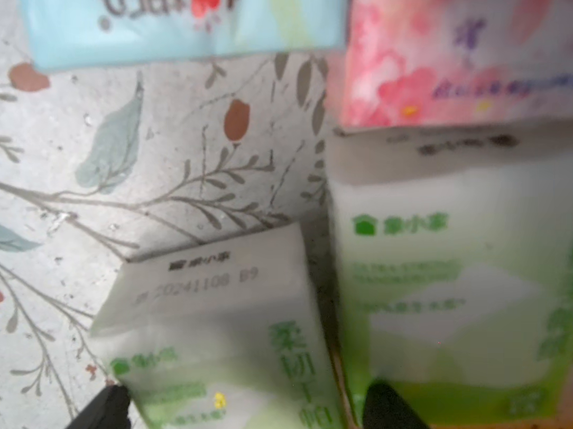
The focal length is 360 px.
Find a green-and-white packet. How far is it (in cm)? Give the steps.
Position in the image: (232, 386)
Edges: (137, 408), (330, 357)
Size in the image = sqrt((330 - 137)^2 + (408 - 357)^2) = 200 px
True size ≈ 5.0 cm
Distance = focal length * true size / size in the image = 360 * 5.0 / 200 = 9.0 cm
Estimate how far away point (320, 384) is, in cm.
8.4
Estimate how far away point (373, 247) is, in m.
0.070
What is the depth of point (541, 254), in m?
0.070
